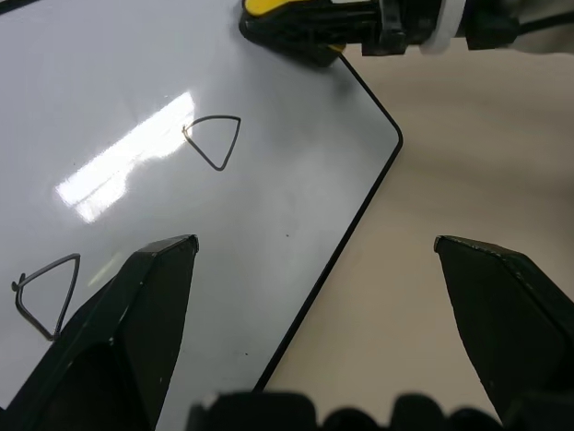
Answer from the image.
Q: Could you check which is nearer to the camera, the surface at <51, 266> or the surface at <297, 172>?
A: the surface at <51, 266>
B: the surface at <297, 172>
A: A
Q: Give me the depth of the surface at <169, 98>.
A: 11 centimeters
B: 40 centimeters
C: 21 centimeters
A: C
Q: What depth does the camera see the surface at <470, 285> at?
A: 9 centimeters
B: 3 centimeters
C: 5 centimeters
A: A
Q: What's the depth of the surface at <289, 305> in this frame?
A: 139 centimeters
B: 23 centimeters
C: 41 centimeters
D: 76 centimeters
A: B
Q: What's the camera's distance to the surface at <379, 16>?
A: 10 centimeters
B: 20 centimeters
C: 5 centimeters
D: 3 centimeters
A: B
Q: Along the viewing direction, how far away is the surface at <322, 115>?
A: 12 centimeters
B: 18 centimeters
C: 8 centimeters
D: 27 centimeters
A: D
